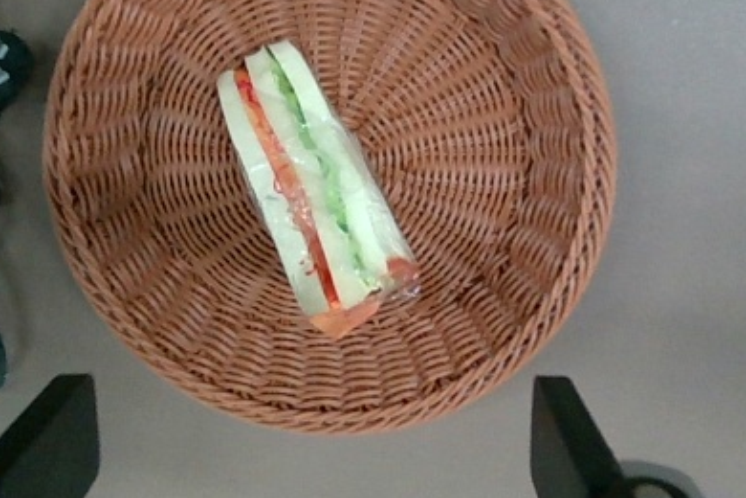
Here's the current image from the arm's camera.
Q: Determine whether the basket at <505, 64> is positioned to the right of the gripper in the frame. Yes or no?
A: yes
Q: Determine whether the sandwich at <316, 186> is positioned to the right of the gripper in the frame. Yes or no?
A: no
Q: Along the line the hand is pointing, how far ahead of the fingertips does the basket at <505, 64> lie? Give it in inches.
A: 9.9 inches
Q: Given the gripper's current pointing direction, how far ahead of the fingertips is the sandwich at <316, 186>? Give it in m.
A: 0.176 metres
